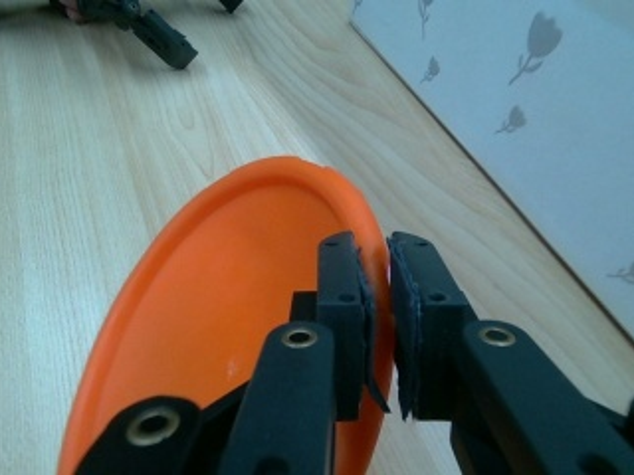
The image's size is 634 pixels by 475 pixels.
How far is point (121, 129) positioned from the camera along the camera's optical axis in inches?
11.09

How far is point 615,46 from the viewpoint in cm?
15.9

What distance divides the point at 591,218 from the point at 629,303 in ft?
0.136

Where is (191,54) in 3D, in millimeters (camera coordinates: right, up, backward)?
(-89, 130, -309)

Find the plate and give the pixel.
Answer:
(216, 297)

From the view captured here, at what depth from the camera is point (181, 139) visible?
27.6 cm

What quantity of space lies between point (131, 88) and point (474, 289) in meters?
0.265

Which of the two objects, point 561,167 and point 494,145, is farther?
point 494,145

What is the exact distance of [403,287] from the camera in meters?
0.089

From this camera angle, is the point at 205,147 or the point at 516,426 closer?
the point at 516,426

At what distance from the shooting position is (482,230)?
235mm

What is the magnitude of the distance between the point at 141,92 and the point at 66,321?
6.85 inches

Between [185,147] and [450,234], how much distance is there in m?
0.169

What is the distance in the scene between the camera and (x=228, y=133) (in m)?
0.280

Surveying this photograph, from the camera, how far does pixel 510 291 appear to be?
0.695 feet

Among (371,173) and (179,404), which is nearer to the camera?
(179,404)

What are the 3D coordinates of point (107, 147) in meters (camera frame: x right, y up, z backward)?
(-0.129, 0.056, -0.272)

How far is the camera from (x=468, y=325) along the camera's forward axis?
0.074m
